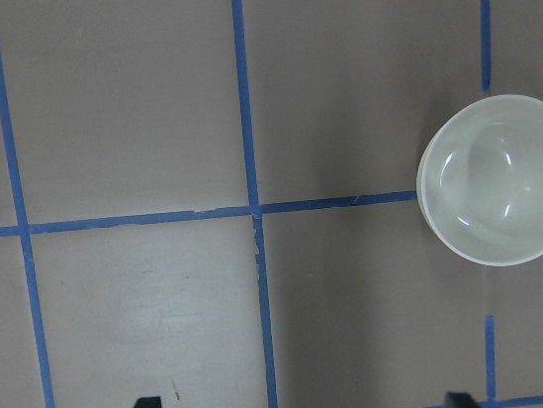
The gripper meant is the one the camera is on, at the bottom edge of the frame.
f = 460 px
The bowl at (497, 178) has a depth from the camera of 18.1 inches.
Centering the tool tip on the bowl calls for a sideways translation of 8.6 inches right.
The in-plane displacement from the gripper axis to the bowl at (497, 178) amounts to 8.6 inches right and 3.3 inches up.
